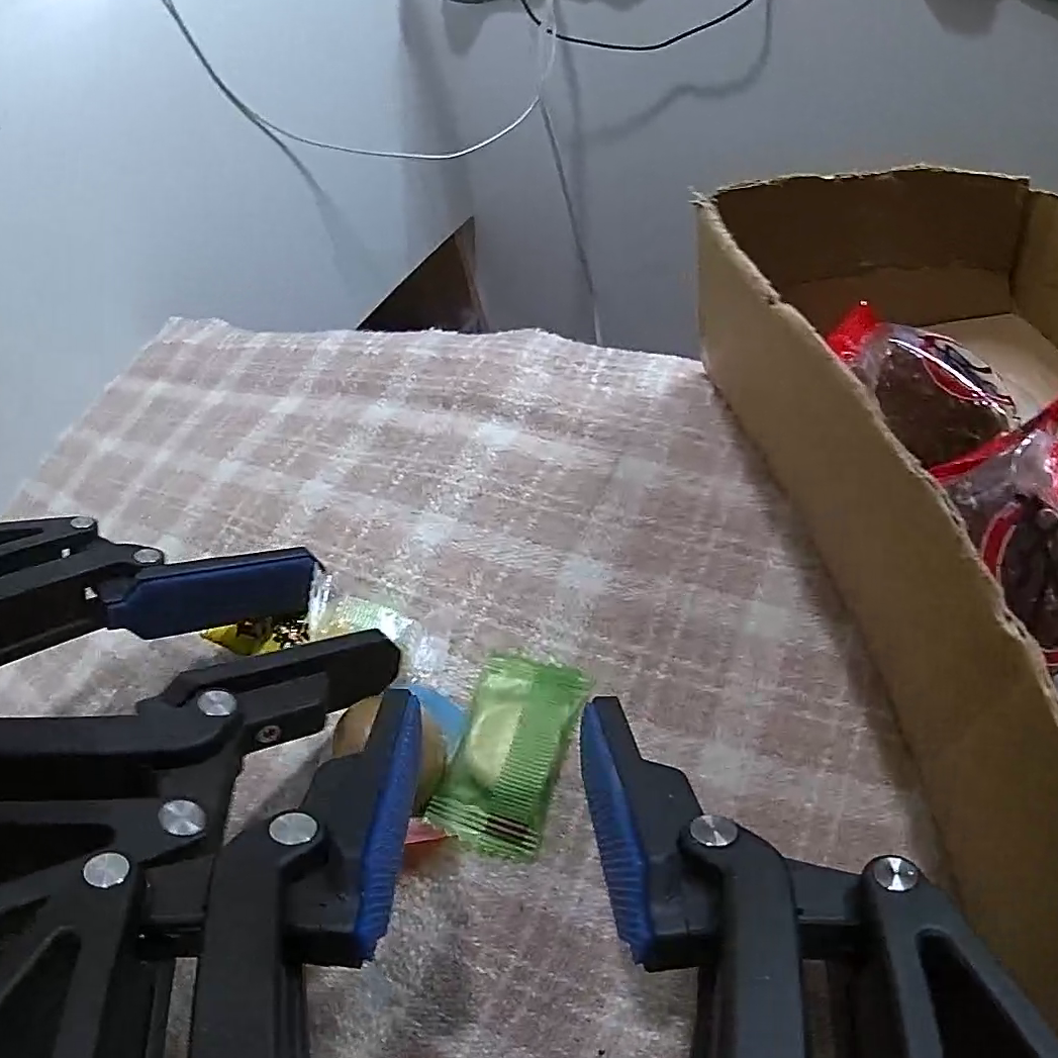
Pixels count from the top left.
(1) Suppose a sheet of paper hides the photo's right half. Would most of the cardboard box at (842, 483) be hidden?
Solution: yes
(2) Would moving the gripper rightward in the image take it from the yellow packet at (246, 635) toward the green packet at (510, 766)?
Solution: yes
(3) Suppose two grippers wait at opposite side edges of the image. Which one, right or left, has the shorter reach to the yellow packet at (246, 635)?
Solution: left
